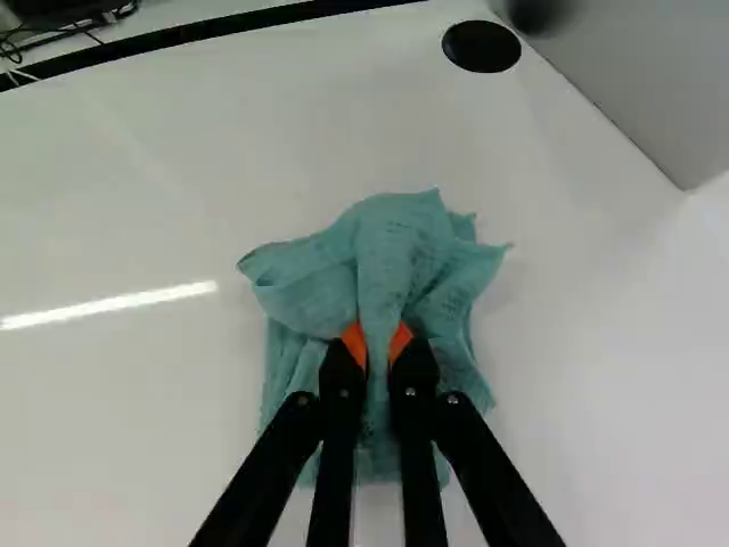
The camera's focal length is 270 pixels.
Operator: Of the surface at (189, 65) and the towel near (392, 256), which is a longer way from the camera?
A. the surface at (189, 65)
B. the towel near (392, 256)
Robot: A
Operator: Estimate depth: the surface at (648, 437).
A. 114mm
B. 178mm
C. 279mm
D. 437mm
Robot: B
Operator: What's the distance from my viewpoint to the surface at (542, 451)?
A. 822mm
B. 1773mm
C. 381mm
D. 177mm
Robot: D
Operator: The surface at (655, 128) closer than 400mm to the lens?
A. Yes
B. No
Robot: A
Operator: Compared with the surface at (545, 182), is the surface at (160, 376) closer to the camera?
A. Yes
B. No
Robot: A
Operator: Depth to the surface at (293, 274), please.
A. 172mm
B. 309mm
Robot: A
